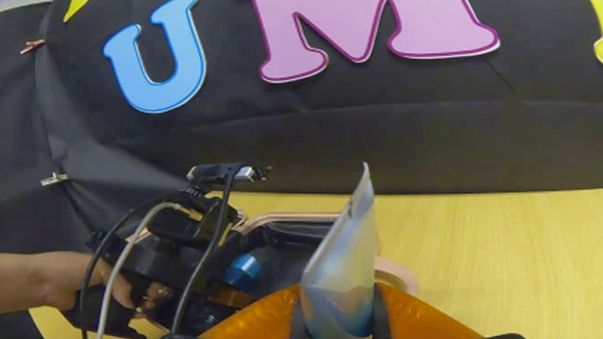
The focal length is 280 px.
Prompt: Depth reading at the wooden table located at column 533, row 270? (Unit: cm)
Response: 21.1 cm

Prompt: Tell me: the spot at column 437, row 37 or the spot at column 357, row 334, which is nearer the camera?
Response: the spot at column 357, row 334

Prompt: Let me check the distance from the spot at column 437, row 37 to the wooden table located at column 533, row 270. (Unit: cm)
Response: 37.3 cm

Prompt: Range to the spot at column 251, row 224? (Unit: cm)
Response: 44.4 cm

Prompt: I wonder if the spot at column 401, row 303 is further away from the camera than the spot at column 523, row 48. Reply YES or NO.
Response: NO

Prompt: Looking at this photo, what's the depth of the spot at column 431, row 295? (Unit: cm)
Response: 25.0 cm

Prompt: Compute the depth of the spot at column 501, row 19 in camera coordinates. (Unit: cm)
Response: 23.0 cm

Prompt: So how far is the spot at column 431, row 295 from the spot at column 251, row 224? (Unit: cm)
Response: 30.5 cm

